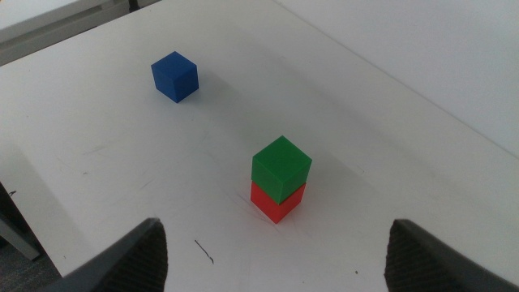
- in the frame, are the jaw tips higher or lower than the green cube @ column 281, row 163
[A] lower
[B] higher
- A
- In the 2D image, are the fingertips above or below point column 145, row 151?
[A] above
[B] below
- B
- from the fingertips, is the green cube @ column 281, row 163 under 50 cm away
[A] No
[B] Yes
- B
